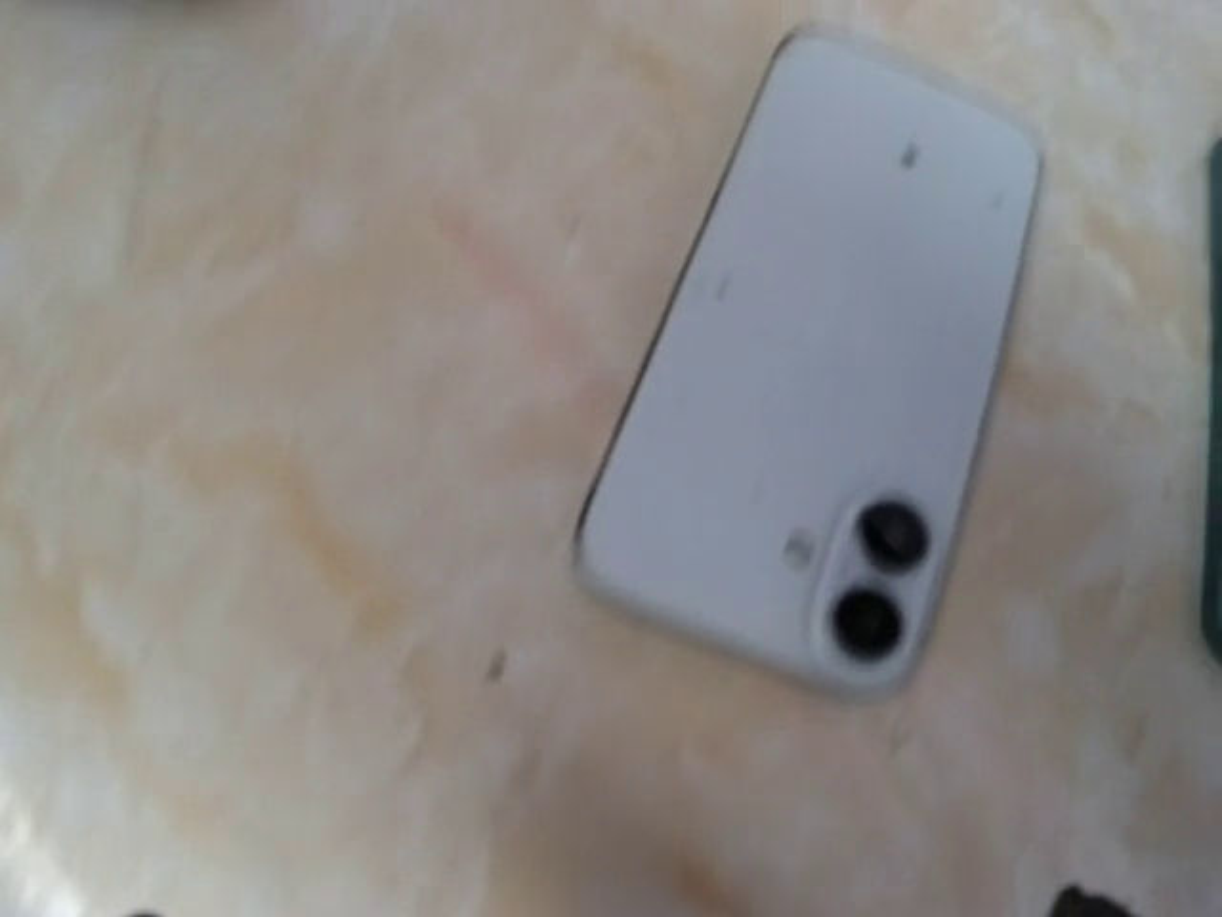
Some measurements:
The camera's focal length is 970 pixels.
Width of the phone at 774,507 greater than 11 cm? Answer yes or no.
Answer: no
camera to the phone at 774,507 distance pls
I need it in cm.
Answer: Roughly 19.5 cm.
